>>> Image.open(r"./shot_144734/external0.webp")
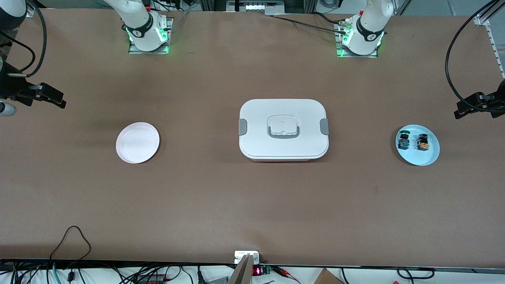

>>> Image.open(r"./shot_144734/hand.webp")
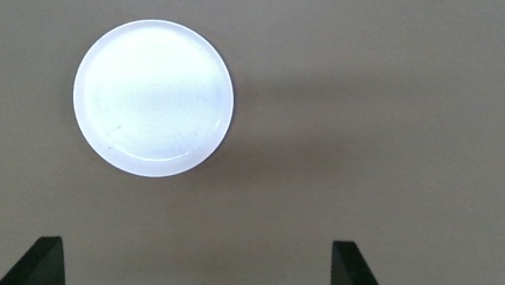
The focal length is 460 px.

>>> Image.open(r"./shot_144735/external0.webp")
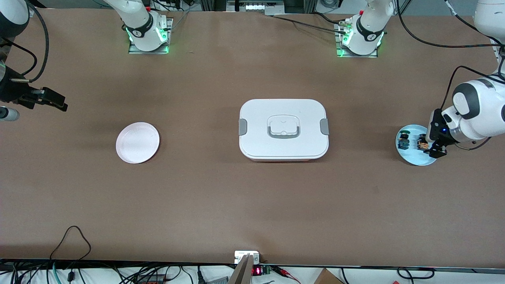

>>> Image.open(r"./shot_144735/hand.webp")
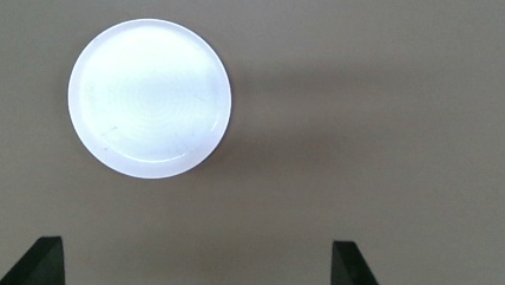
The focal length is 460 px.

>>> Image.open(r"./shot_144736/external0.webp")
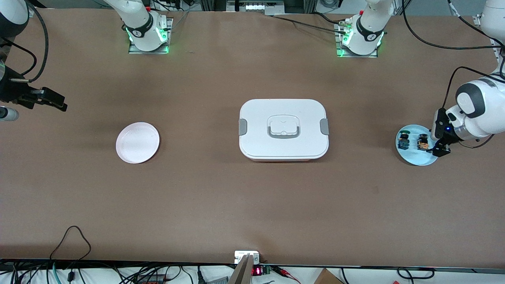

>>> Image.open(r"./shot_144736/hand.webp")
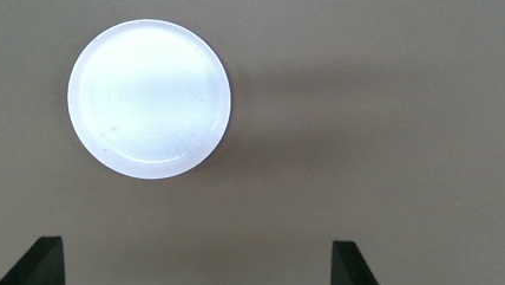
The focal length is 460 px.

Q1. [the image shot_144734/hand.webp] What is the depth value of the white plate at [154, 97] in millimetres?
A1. 541 mm

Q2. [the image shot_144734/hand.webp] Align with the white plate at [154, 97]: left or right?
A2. Left

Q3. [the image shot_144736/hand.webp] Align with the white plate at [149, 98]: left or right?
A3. Left

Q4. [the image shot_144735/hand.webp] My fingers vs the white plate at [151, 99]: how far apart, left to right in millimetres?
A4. Left by 79 mm

